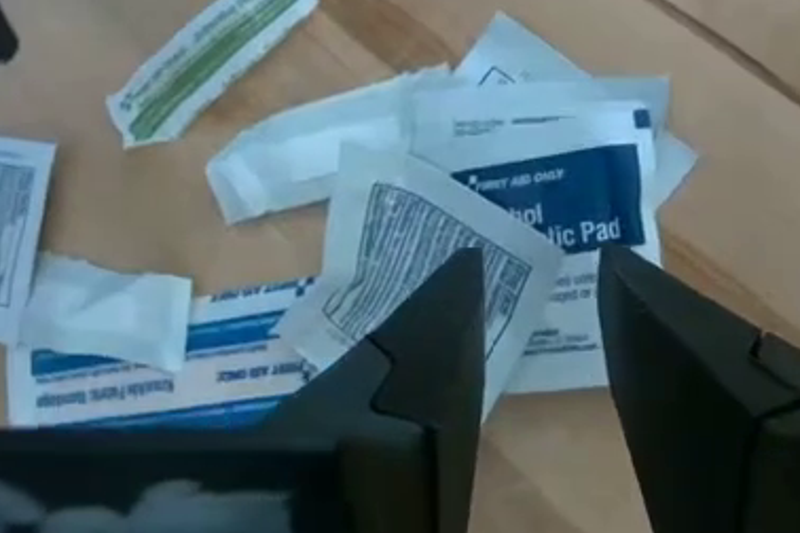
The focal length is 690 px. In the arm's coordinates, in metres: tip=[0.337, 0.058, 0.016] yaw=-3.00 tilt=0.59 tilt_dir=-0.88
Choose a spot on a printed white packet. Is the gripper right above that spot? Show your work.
Printed white packet: at (407, 216)
Where the gripper would land: (587, 282)
Error right in the picture ≈ -0.037 m
Error up in the picture ≈ 0.013 m
Picture right, in the arm's axes = (cos(yaw), sin(yaw)) = (cos(-3.00), sin(-3.00)) = (-0.990, -0.141)
Picture up, in the arm's axes = (-sin(yaw), cos(yaw)) = (0.141, -0.990)
Move = error right × picture right + error up × picture up = -0.037 × (-0.990, -0.141) + 0.013 × (0.141, -0.990) = (0.038, -0.008) m
Target = tip + move = (0.337, 0.058) + (0.038, -0.008) = (0.375, 0.050) m
Distance to move = √(0.038² + (-0.008)²) = 0.039 m
Lined up (within 0.02 m)? 0.039 ≥ 0.02, so no
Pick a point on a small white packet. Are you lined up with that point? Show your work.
Small white packet: at (244, 24)
Where the gripper would land: (587, 282)
Error right in the picture ≈ -0.079 m
Error up in the picture ≈ 0.059 m
Picture right, in the arm's axes = (cos(yaw), sin(yaw)) = (cos(-3.00), sin(-3.00)) = (-0.990, -0.141)
Picture up, in the arm's axes = (-sin(yaw), cos(yaw)) = (0.141, -0.990)
Move = error right × picture right + error up × picture up = -0.079 × (-0.990, -0.141) + 0.059 × (0.141, -0.990) = (0.087, -0.047) m
Target = tip + move = (0.337, 0.058) + (0.087, -0.047) = (0.424, 0.011) m
Distance to move = √(0.087² + (-0.047)²) = 0.099 m
Lined up (within 0.02 m)? 0.099 ≥ 0.02, so no
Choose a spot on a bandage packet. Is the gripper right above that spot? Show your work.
Bandage packet: at (68, 390)
Where the gripper would land: (587, 282)
Error right in the picture ≈ -0.124 m
Error up in the picture ≈ -0.027 m
Picture right, in the arm's axes = (cos(yaw), sin(yaw)) = (cos(-3.00), sin(-3.00)) = (-0.990, -0.141)
Picture up, in the arm's axes = (-sin(yaw), cos(yaw)) = (0.141, -0.990)
Move = error right × picture right + error up × picture up = -0.124 × (-0.990, -0.141) + (-0.027) × (0.141, -0.990) = (0.119, 0.044) m
Target = tip + move = (0.337, 0.058) + (0.119, 0.044) = (0.456, 0.102) m
Distance to move = √(0.119² + 0.044²) = 0.127 m
Lined up (within 0.02 m)? 0.127 ≥ 0.02, so no
